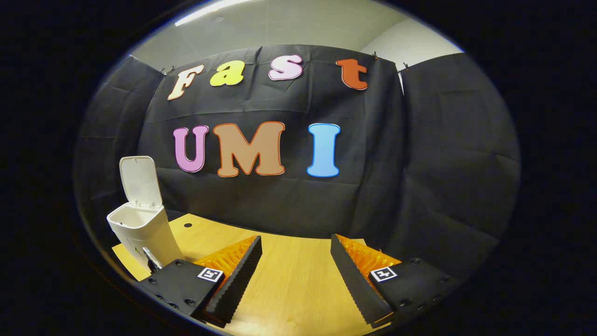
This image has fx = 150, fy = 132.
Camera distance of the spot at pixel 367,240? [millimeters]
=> About 816 millimeters from the camera.
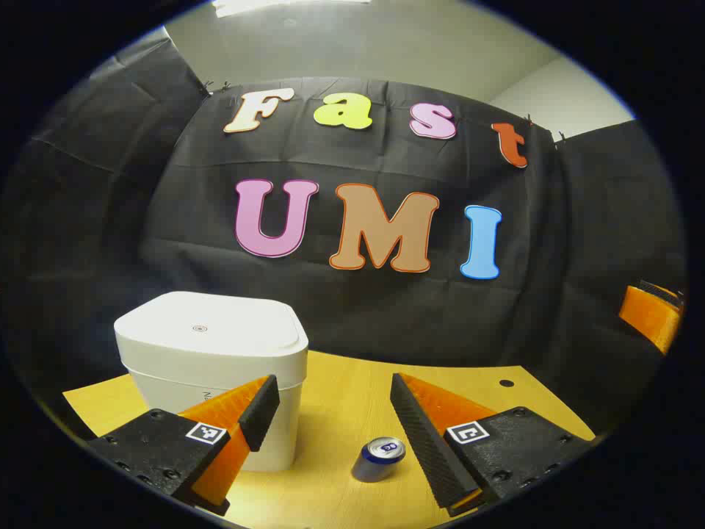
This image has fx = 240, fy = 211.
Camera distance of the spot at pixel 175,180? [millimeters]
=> About 672 millimeters from the camera.
